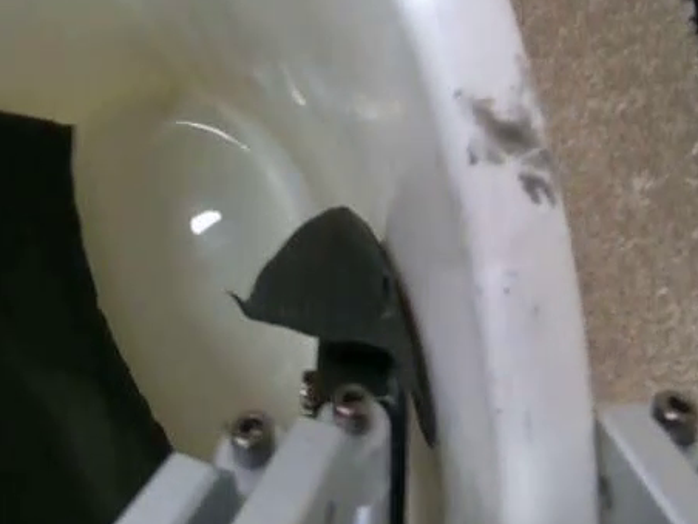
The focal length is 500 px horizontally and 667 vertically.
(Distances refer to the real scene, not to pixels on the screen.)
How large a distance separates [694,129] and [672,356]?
4.30 inches

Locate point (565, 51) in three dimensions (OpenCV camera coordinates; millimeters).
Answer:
(136, -99, 314)

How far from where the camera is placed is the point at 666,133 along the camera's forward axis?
313 mm

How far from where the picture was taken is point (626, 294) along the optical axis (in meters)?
0.32

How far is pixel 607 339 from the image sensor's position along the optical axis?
1.050ft

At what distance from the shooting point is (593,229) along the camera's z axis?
318 millimetres

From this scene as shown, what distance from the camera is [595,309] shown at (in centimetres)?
32.1

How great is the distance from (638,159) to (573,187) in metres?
0.04

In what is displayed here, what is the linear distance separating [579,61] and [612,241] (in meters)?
0.09

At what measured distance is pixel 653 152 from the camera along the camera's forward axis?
31.4 cm

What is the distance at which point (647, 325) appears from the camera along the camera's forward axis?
0.32 m

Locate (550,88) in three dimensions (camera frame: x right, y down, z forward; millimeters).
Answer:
(128, -82, 316)

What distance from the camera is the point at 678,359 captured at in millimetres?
318

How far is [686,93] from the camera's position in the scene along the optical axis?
31.1 cm

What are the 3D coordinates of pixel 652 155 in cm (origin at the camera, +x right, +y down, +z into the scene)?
(19.3, -5.1, 31.4)
